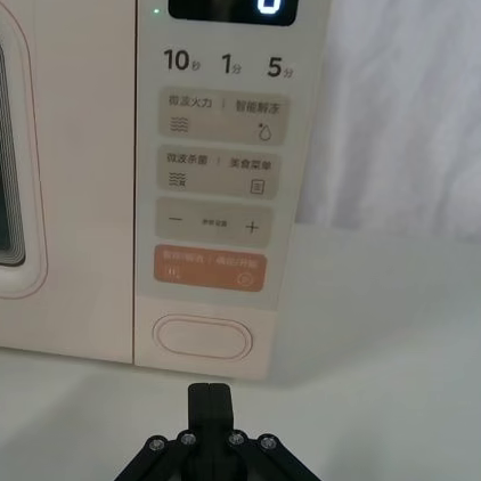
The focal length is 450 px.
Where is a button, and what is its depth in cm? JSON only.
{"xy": [204, 337], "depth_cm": 25.4}
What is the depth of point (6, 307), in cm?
26.6
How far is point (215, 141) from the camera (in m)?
0.204
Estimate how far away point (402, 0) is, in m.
0.454
